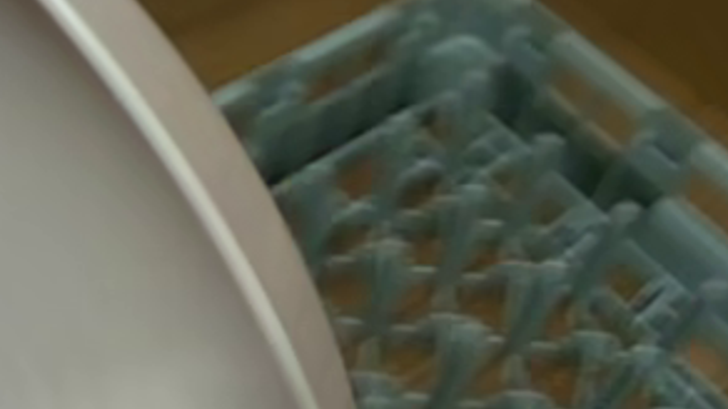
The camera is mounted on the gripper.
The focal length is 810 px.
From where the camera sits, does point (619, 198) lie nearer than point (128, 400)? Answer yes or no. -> no
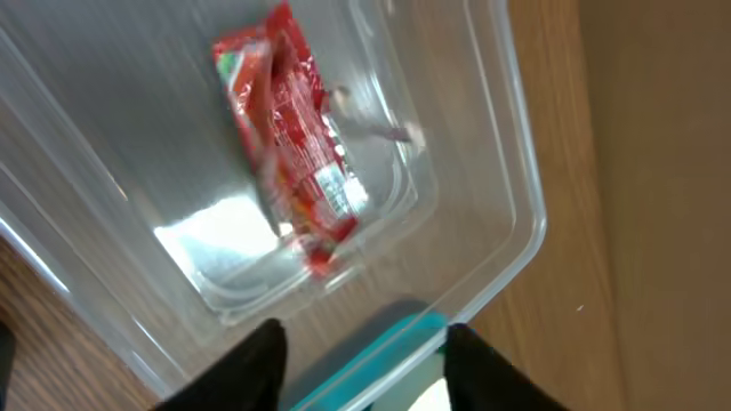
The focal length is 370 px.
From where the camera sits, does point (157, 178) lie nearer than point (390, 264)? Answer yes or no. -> yes
